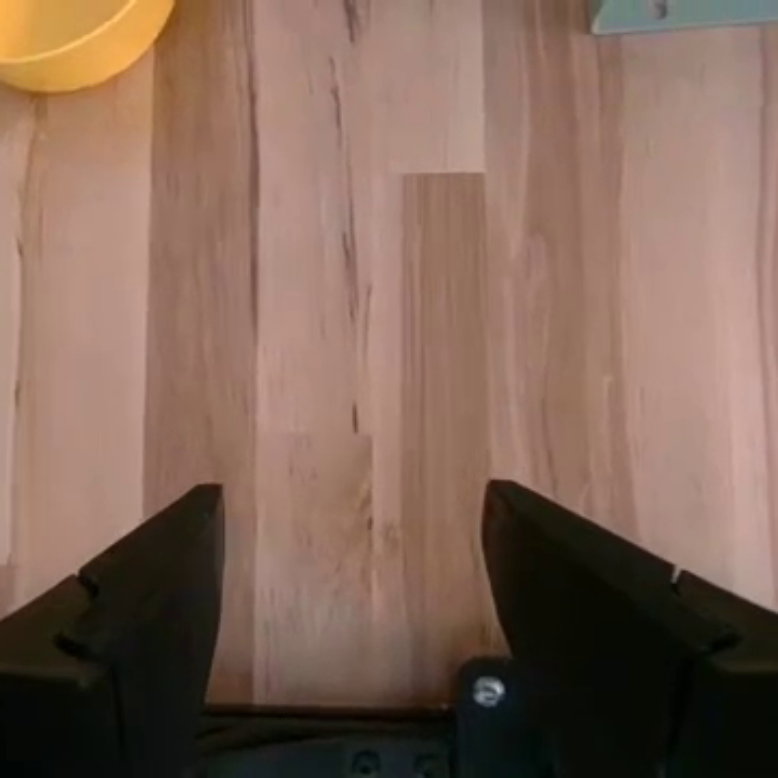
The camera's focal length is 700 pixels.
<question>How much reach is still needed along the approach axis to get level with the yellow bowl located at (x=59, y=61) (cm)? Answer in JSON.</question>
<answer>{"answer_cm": 17.8}</answer>
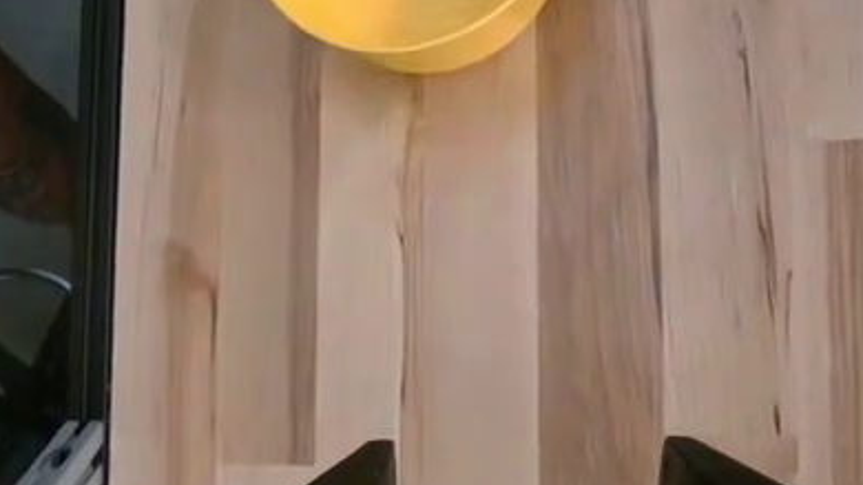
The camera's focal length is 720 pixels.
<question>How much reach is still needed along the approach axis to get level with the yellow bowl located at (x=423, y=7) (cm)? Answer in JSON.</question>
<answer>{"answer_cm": 21.3}</answer>
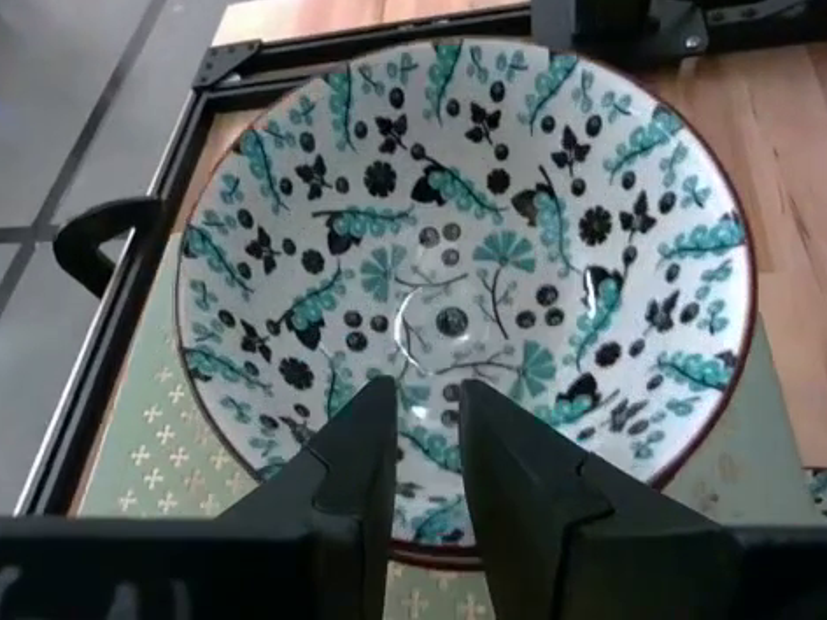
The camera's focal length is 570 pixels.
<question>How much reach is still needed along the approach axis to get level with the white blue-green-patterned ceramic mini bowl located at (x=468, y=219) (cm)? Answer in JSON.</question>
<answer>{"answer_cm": 6.9}</answer>
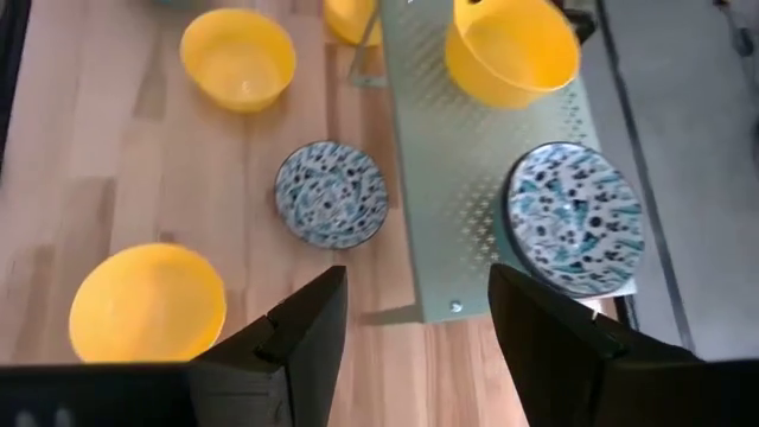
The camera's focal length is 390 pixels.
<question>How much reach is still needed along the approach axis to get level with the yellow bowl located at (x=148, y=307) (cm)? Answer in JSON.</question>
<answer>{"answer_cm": 21.7}</answer>
